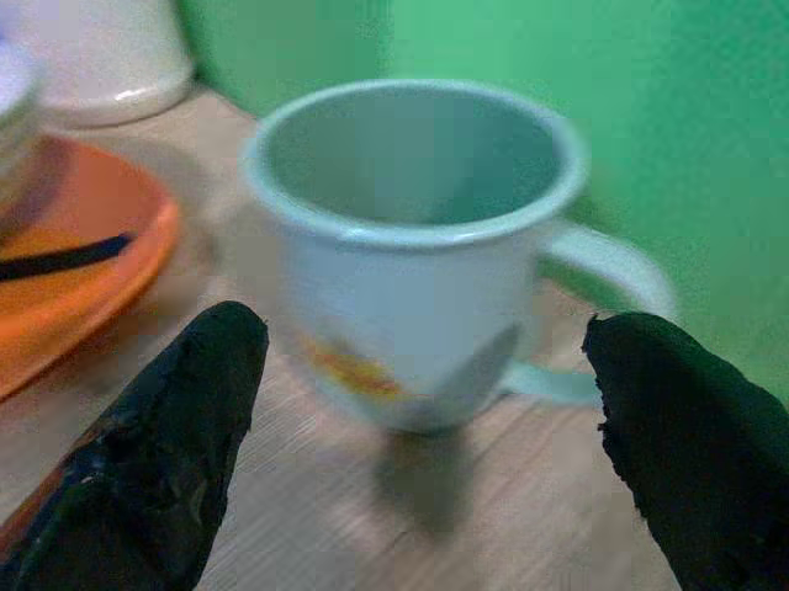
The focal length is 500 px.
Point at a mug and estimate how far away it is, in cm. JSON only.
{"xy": [414, 246], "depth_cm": 10.7}
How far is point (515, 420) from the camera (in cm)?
15.7
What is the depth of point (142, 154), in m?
0.28
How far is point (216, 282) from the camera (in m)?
0.20
